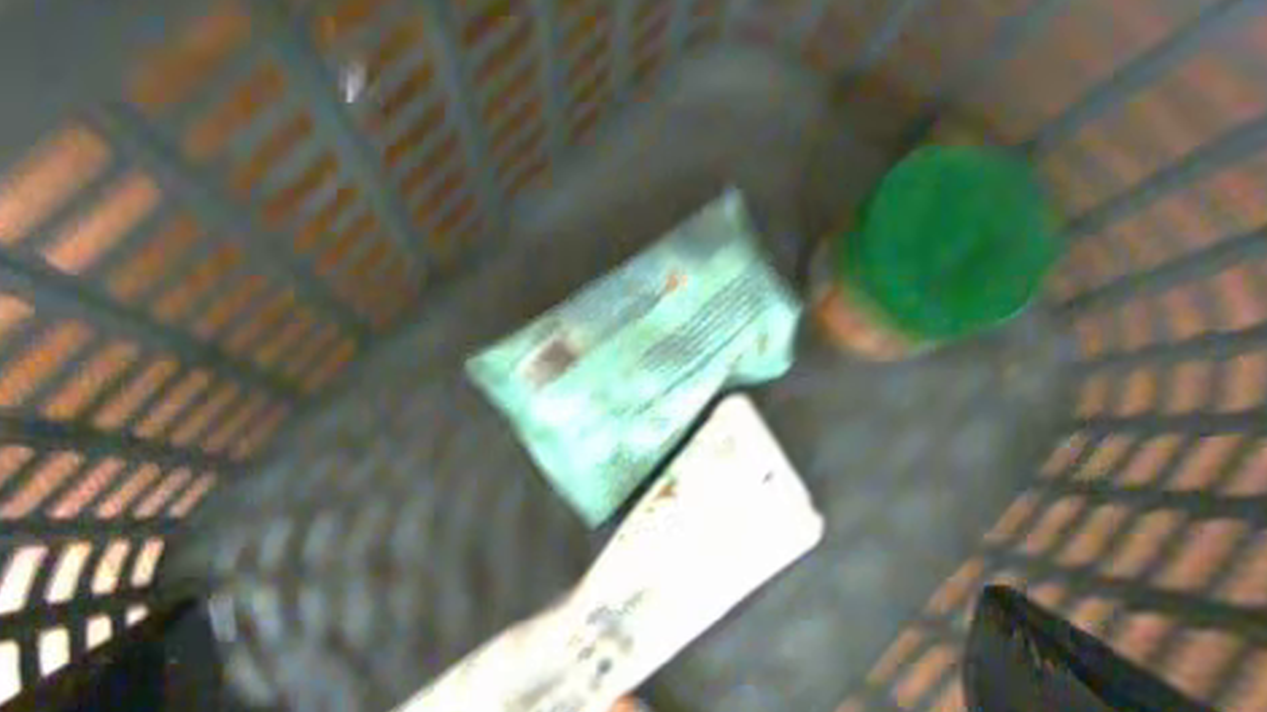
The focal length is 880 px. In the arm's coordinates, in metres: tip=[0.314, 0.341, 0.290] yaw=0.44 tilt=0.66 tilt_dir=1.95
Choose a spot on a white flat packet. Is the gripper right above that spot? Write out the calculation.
White flat packet: pixel (624, 586)
Spot straight below the gripper: (559, 545)
Offset right in the picture ≈ 0.024 m
Offset up in the picture ≈ -0.013 m
Picture right, in the arm's axes = (cos(yaw), sin(yaw)) = (cos(0.44), sin(0.44)) = (0.905, 0.426)
Picture up, in the arm's axes = (-sin(yaw), cos(yaw)) = (-0.426, 0.905)
Move = offset right · picture right + offset up · picture up = 0.024 · (0.905, 0.426) + (-0.013) · (-0.426, 0.905) = (0.027, -0.002) m
New position = tip + move = (0.314, 0.341) + (0.027, -0.002) = (0.341, 0.339) m
Length of the move = √(0.027² + (-0.002)²) = 0.027 m
Lined up (within 0.02 m)? 0.027 ≥ 0.02, so no
